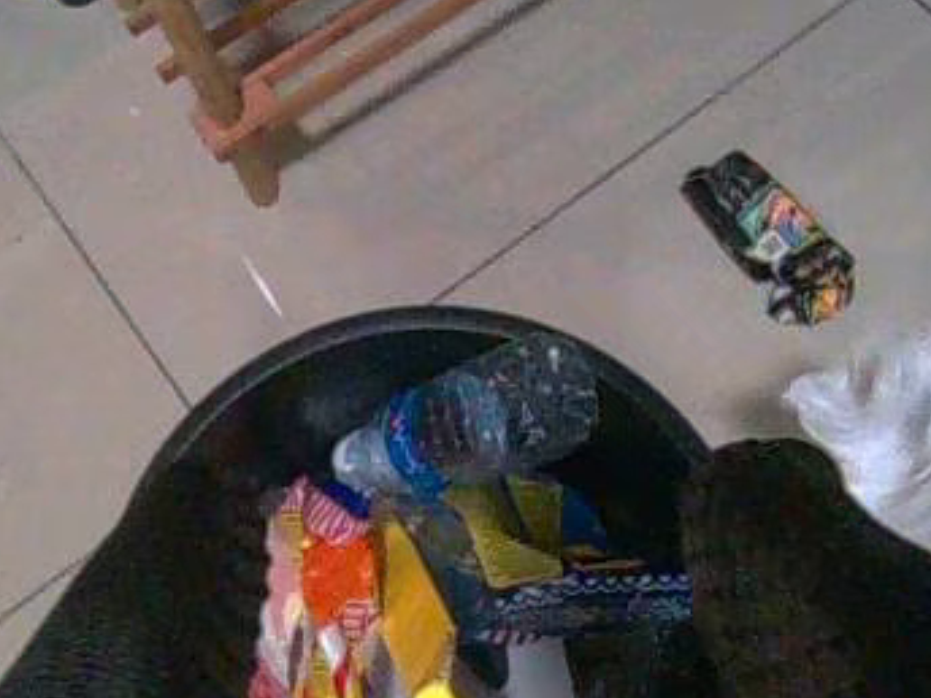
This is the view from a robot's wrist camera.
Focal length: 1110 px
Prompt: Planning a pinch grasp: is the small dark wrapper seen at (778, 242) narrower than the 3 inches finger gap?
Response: Yes.

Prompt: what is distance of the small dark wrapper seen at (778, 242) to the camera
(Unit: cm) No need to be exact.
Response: Estimated at 67 centimeters.

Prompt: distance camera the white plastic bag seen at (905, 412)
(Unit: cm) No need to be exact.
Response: Close to 65 centimeters.

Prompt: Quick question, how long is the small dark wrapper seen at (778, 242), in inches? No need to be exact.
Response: around 5 inches

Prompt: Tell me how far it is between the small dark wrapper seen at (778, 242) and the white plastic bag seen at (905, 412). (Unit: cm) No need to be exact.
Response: Approximately 13 centimeters.

